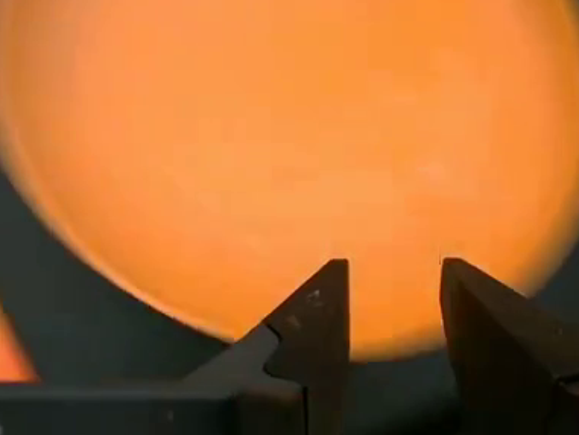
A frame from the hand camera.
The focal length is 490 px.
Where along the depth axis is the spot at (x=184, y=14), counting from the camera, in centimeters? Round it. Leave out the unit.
23
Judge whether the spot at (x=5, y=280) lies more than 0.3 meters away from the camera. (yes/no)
No
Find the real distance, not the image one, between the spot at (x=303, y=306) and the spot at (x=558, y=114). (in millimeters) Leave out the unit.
204
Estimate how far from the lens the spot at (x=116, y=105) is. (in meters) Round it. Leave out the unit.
0.20
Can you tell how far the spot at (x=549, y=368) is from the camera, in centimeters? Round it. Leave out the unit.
6
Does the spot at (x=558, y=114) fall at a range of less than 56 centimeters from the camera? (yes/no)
Yes
